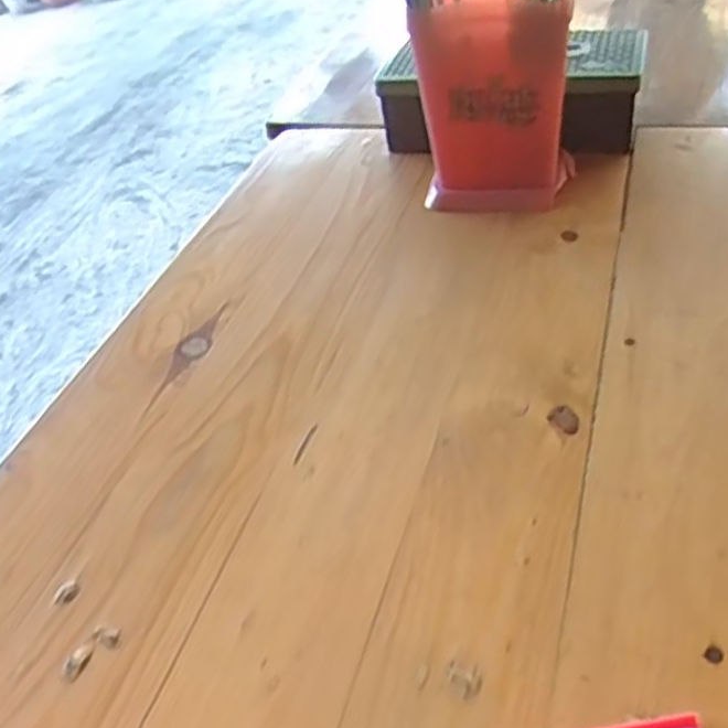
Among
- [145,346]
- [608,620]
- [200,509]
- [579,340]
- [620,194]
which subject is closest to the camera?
[608,620]

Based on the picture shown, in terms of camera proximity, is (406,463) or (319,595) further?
(406,463)

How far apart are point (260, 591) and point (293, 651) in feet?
0.135

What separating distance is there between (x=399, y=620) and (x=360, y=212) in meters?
0.410

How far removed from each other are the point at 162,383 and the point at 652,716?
382 mm

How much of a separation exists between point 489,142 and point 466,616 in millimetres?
422

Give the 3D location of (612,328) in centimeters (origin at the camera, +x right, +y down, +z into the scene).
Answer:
(16.5, -2.4, 57.6)

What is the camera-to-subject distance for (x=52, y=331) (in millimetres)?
2154

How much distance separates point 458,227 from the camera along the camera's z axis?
2.351ft

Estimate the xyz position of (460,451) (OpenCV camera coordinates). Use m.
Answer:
(0.057, 0.052, 0.515)

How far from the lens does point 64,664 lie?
43.0 cm

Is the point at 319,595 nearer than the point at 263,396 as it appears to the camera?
Yes

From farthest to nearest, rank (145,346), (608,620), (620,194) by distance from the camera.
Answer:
(620,194) > (145,346) > (608,620)

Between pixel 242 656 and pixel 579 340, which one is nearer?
pixel 242 656

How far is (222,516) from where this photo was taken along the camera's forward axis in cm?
49.6

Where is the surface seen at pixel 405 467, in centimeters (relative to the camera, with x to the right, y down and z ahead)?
(2.4, 6.0, 50.4)

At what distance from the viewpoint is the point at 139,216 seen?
270.1 centimetres

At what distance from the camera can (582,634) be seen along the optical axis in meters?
0.402

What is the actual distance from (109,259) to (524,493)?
217.0cm

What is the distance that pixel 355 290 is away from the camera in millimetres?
648

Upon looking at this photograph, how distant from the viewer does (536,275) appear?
644mm

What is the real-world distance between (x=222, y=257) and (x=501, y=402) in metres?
0.295

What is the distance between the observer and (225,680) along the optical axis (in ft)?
1.355
